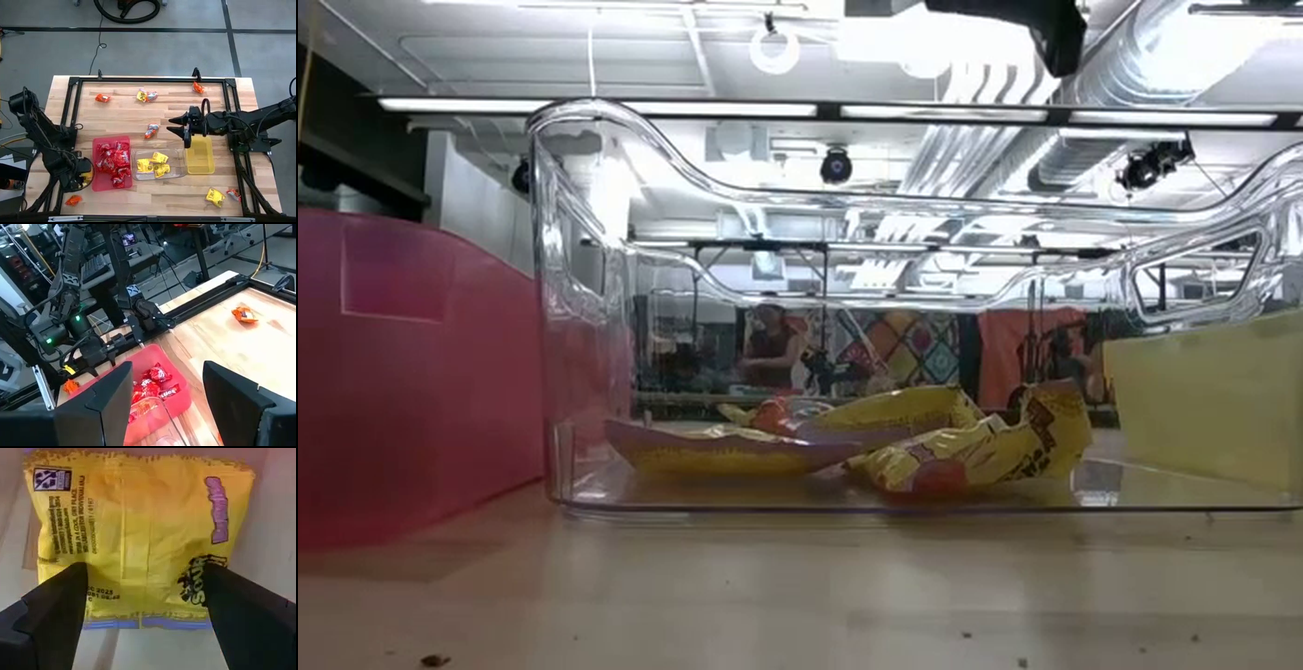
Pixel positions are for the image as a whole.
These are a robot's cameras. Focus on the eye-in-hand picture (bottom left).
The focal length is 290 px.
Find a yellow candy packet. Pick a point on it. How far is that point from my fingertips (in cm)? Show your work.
Where the fingertips would meet: pixel (149, 578), depth ≈ 11.0 cm
Yellow candy packet: pixel (138, 539), depth ≈ 9.8 cm
Ahead = object depth - fingertip depth = 9.8 - 11.0 = -1.2 cm
Right of the fingertips ≈ -0.5 cm
Down from the fingertips ≈ -1.5 cm
Total distance = √(ahead² + right² + down²) = √((-1.2)² + (-0.5)² + (-1.5)²) = 2.0 cm
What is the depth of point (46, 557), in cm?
10.2
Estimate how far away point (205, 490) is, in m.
0.100
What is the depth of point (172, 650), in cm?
12.6
